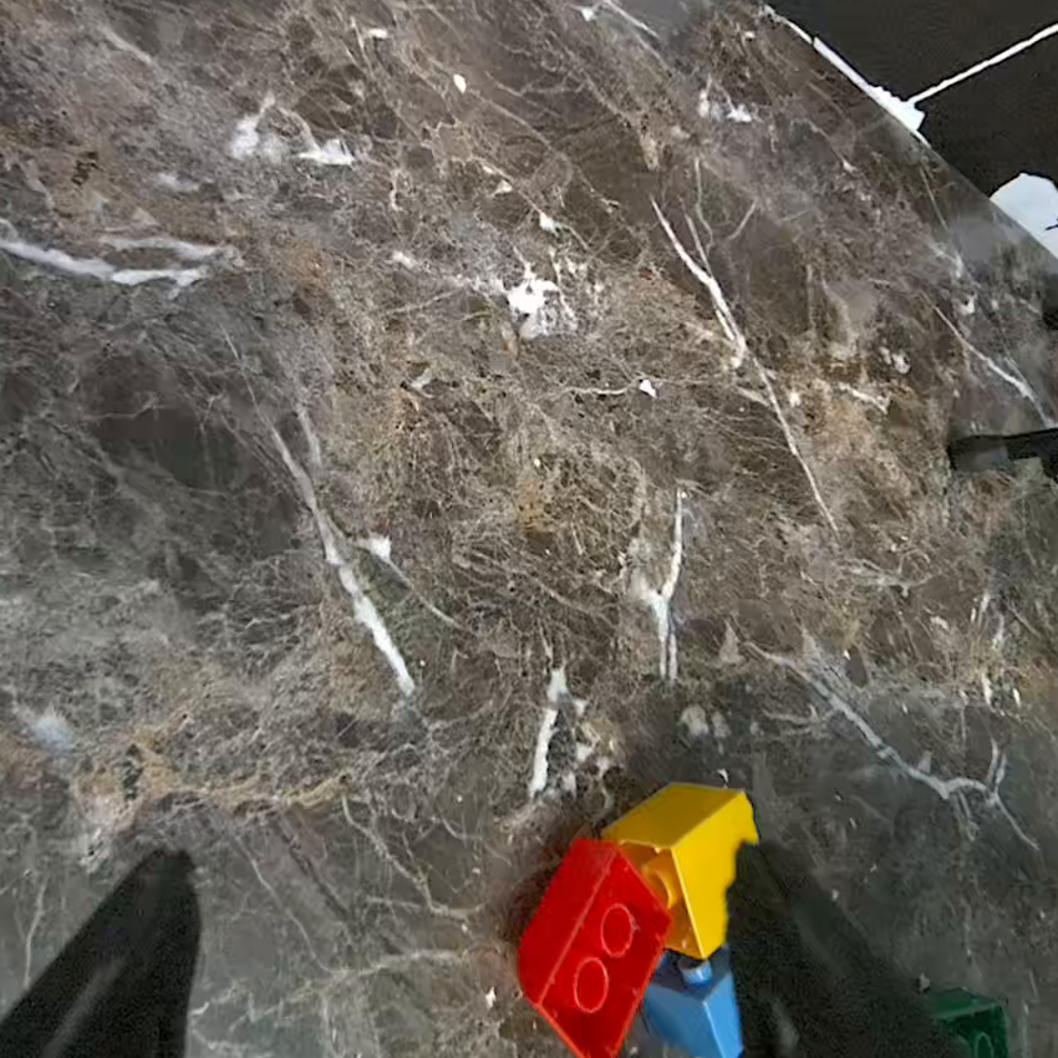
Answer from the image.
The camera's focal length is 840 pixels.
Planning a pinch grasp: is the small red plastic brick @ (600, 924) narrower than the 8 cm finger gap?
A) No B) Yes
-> B
